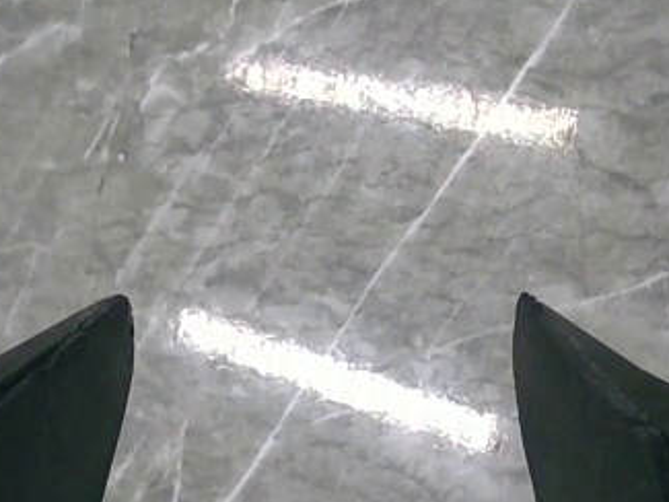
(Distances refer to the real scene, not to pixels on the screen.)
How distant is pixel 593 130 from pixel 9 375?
0.768 feet

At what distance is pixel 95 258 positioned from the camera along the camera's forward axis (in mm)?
391

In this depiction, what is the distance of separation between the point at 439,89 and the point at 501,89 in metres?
0.025

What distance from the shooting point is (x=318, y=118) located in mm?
337

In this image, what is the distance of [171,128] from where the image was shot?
0.370 m

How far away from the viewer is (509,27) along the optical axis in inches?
11.82

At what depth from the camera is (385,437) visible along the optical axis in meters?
0.324

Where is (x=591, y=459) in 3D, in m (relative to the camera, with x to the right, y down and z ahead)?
(0.031, 0.025, 0.099)

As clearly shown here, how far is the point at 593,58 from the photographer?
0.940ft

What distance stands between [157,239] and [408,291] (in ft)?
0.411

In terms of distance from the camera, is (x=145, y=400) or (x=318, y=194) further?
(x=145, y=400)

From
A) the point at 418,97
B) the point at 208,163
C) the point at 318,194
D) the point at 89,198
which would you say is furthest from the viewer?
the point at 89,198

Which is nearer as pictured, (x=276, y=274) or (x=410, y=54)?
(x=410, y=54)

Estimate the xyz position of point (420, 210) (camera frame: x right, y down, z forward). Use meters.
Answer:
(0.034, -0.016, 0.316)

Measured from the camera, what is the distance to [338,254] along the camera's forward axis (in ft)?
1.091

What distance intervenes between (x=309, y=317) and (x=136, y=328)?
92 mm

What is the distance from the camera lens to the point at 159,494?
1.228 feet

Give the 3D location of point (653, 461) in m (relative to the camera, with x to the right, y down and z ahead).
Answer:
(0.031, 0.021, 0.079)

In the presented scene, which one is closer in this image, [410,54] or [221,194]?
[410,54]

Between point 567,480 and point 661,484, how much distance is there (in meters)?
0.035

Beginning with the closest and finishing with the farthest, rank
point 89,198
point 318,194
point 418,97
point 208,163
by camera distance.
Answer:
1. point 418,97
2. point 318,194
3. point 208,163
4. point 89,198

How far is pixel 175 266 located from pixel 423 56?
146 mm

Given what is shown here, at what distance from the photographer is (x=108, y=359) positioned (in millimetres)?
134
